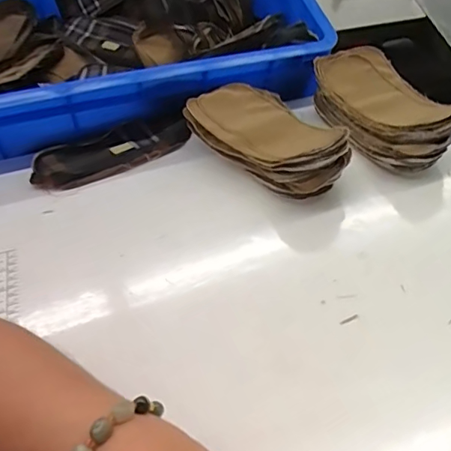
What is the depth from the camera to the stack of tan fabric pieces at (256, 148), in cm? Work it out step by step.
Edge pixels: (188, 99), (340, 176)
Physical size across the view ≈ 18.4 cm
Apparent size = √((340 - 188)² + (176 - 99)²) = 170 px
Focal length ≈ 480 px
Distance = focal length · physical size / apparent size = 480 · 18.4 / 170 = 52.0 cm
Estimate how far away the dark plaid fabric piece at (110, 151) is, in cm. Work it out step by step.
Edge pixels: (30, 179), (189, 127)
Physical size across the view ≈ 19.2 cm
Apparent size = √((189 - 30)² + (179 - 127)²) = 167 px
Distance = focal length · physical size / apparent size = 480 · 19.2 / 167 = 55.2 cm
